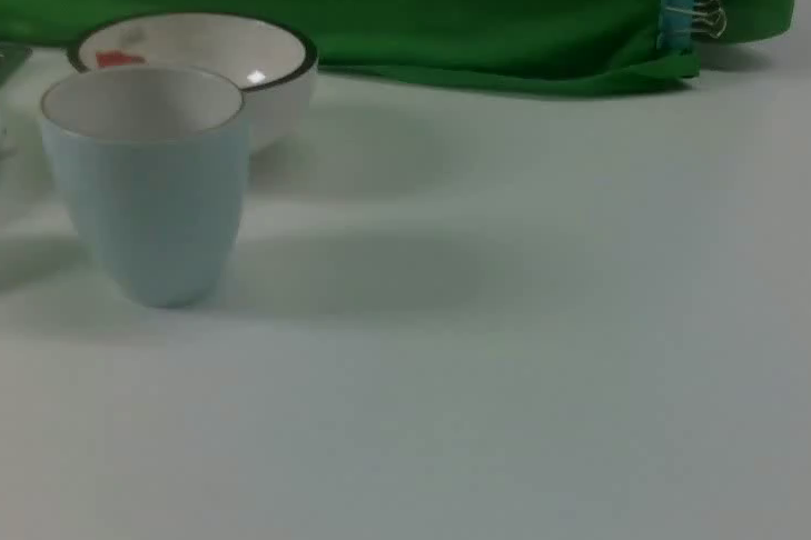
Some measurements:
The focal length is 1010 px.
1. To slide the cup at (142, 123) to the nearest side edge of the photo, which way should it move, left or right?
left
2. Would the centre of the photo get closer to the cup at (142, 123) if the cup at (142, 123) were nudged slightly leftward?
no
